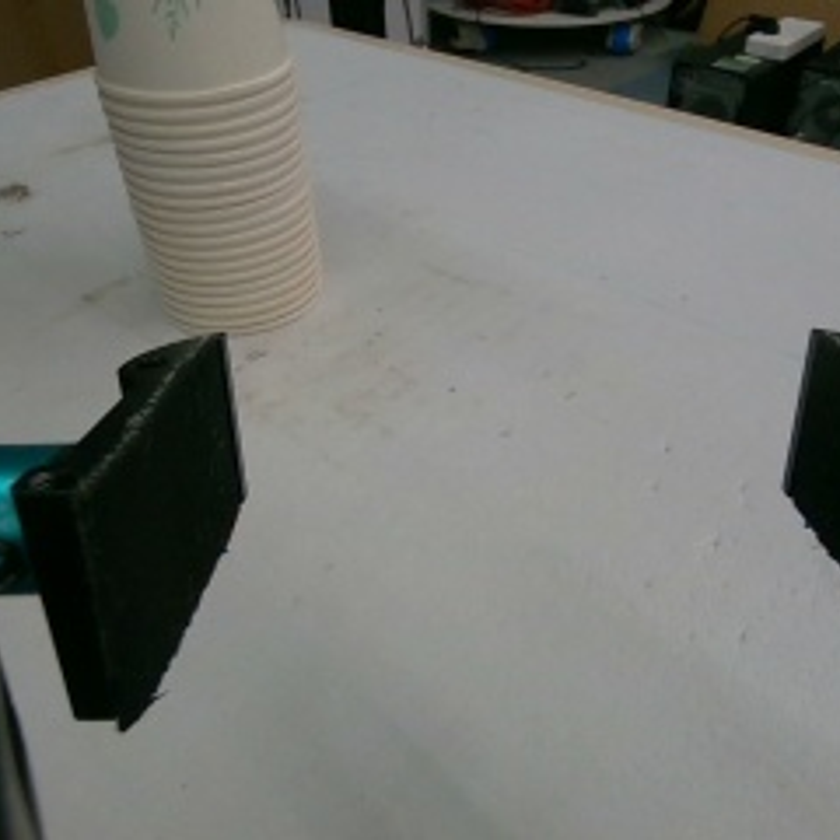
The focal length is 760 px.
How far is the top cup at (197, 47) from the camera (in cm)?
25.3
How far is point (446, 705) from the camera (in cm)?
19.4
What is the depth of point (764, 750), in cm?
18.4
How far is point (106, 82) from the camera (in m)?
0.264
